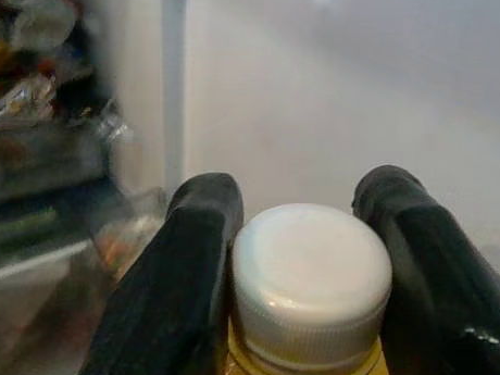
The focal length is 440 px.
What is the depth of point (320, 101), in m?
0.292
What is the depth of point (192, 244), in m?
0.066
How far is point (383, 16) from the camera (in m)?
0.237
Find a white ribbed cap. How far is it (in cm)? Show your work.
Pixel: (311, 266)
Endpoints: (235, 294), (388, 294)
Size in pixels = 388 - 235 = 153 px
Actual size ~ 2.4 cm
Distance from the camera = focal length * actual size / size in pixels = 440 * 2.4 / 153 = 6.9 cm
